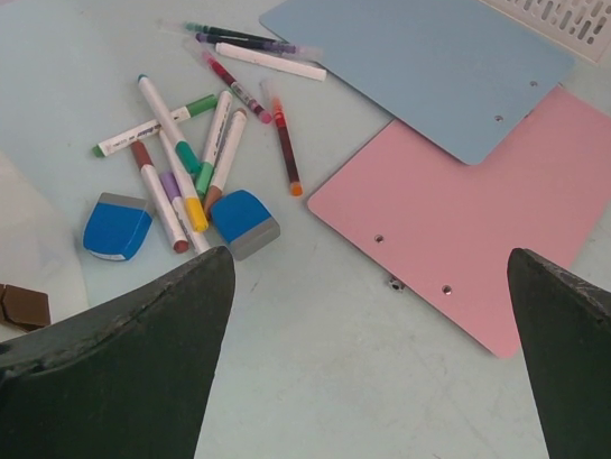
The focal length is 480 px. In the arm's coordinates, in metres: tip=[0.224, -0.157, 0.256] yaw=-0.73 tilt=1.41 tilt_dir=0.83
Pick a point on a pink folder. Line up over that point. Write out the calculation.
Pink folder: at (437, 214)
Where the gripper would land: (341, 390)
Error right in the picture: about 0.084 m
Error up in the picture: about 0.153 m
Picture right, in the arm's axes = (cos(yaw), sin(yaw)) = (cos(-0.73), sin(-0.73)) = (0.745, -0.667)
Picture up, in the arm's axes = (-sin(yaw), cos(yaw)) = (0.667, 0.745)
Move = error right * picture right + error up * picture up = 0.084 * (0.745, -0.667) + 0.153 * (0.667, 0.745) = (0.165, 0.058) m
Goal = tip + move = (0.224, -0.157) + (0.165, 0.058) = (0.389, -0.099) m
Distance to move = sqrt(0.165^2 + 0.058^2) = 0.175 m
Lined up to begin with (within 0.02 m)? 0.175 >= 0.02, so no
